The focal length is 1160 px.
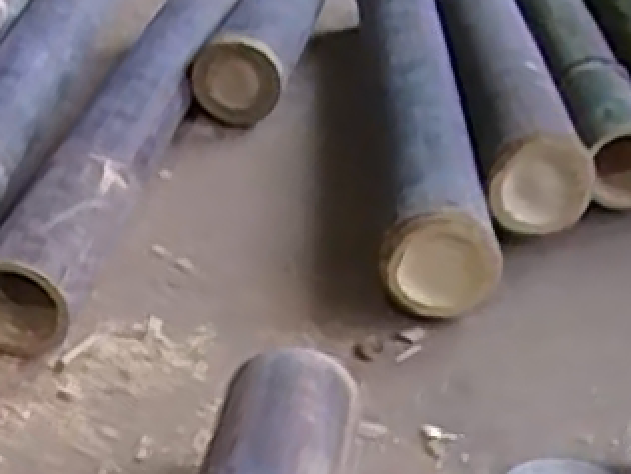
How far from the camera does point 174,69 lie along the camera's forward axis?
3.325 ft

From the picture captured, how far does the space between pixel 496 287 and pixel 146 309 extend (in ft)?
0.801

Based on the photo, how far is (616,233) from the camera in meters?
0.802

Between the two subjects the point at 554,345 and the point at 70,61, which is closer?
the point at 554,345

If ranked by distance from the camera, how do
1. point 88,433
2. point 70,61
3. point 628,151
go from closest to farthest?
point 88,433
point 628,151
point 70,61

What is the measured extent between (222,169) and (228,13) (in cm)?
21.3

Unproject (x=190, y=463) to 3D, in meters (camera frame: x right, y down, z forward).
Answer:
(-0.072, 0.131, 0.669)

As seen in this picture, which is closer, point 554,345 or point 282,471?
point 282,471

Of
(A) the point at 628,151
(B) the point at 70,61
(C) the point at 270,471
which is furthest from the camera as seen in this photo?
(B) the point at 70,61

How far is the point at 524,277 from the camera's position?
2.545 feet

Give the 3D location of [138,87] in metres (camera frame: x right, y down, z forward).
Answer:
(-0.143, -0.121, 0.950)

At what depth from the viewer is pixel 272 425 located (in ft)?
1.847

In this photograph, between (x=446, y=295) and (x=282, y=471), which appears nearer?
(x=282, y=471)

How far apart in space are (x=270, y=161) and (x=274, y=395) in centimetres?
42.4

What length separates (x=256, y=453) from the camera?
0.545 m

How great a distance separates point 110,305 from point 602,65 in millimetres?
411

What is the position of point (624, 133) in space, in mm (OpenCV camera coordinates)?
(207, -70, 772)

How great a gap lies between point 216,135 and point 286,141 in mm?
61

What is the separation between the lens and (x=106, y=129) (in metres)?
0.886

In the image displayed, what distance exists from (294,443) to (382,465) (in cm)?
11.2

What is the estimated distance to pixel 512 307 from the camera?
75.3 cm

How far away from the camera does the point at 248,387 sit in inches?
23.42

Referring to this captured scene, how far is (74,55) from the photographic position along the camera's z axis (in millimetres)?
1093
